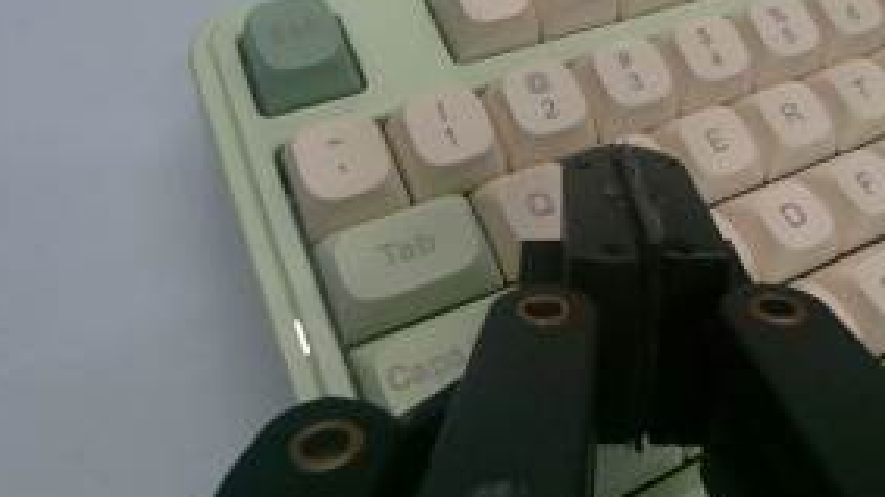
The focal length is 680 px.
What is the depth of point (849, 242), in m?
0.125
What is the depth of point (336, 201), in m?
0.110
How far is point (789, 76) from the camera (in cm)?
14.4
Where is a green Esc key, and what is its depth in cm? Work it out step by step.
Position in the image: (301, 64)
Edge pixels: (283, 1), (311, 103)
Size in pixels = √((311 - 283)² + (103 - 1)²) = 106 px
Physical size ≈ 1.9 cm
Depth = focal length · physical size / size in pixels = 680 · 1.9 / 106 = 12.2 cm
